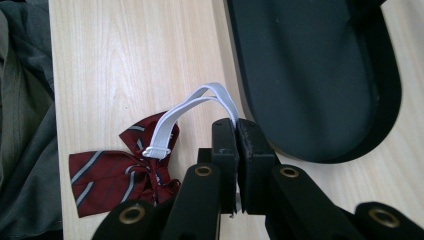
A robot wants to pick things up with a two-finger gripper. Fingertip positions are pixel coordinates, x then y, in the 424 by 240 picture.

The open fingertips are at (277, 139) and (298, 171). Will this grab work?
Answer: No

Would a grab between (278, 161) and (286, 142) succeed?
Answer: Yes

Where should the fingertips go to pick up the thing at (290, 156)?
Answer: [[282, 166], [294, 143]]

